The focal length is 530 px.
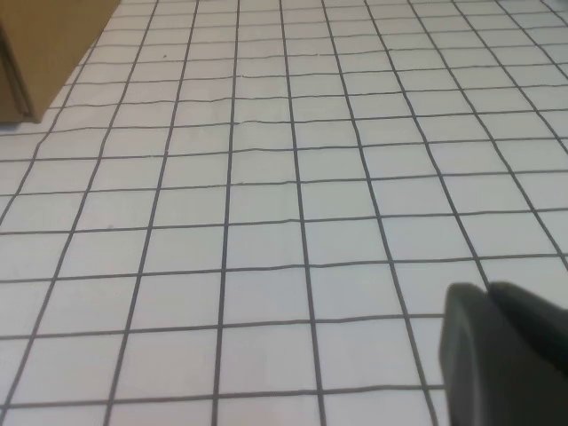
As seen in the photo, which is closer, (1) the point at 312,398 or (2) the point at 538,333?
(2) the point at 538,333

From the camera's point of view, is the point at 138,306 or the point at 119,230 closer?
the point at 138,306

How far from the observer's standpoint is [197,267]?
0.308 meters

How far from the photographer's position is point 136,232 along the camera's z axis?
0.332 m

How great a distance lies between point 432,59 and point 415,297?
0.978 feet

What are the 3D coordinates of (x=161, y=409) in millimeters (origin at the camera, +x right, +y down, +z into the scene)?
(-52, 86, 242)

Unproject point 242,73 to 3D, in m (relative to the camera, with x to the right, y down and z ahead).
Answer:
(-0.031, -0.134, 0.494)

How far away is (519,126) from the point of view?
0.411 metres

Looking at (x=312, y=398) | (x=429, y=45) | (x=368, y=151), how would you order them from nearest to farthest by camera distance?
(x=312, y=398), (x=368, y=151), (x=429, y=45)

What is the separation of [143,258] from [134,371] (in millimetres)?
77

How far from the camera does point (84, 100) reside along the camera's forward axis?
46.1 cm

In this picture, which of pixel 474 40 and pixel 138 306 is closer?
pixel 138 306

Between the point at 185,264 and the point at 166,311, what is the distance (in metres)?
0.034

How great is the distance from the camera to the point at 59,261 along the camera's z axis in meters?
0.316

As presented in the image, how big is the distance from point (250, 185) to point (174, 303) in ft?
0.359

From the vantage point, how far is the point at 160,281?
30.0 cm

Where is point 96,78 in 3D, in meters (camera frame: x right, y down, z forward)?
(-0.164, -0.128, 0.491)

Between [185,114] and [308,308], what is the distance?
22.5cm

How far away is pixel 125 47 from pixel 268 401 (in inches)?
16.51

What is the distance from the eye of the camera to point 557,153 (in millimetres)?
383

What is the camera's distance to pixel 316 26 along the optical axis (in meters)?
0.571

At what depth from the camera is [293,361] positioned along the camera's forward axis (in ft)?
0.849

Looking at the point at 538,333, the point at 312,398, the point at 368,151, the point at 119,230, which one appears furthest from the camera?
the point at 368,151
